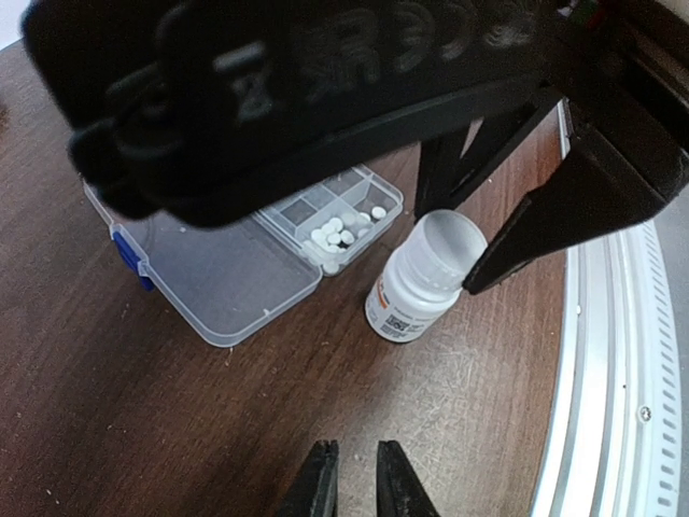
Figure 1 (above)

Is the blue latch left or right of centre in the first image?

Left

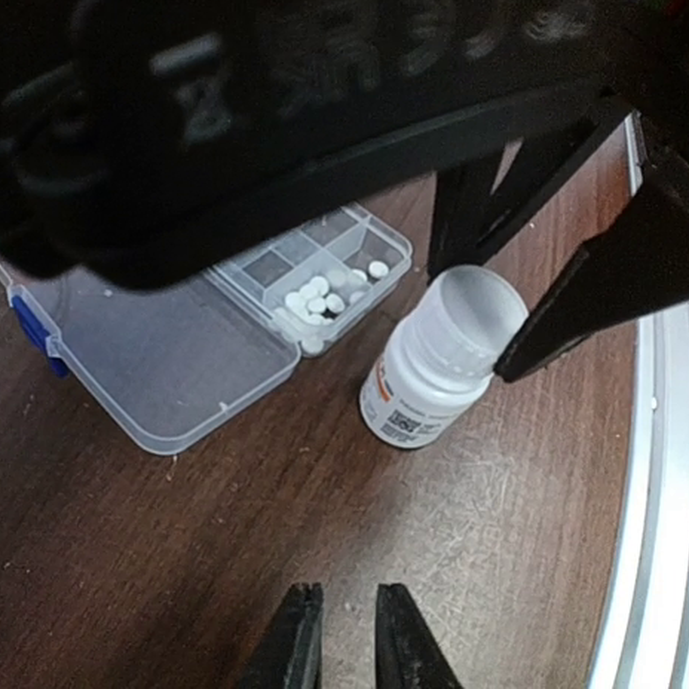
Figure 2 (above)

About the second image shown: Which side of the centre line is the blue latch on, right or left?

Left

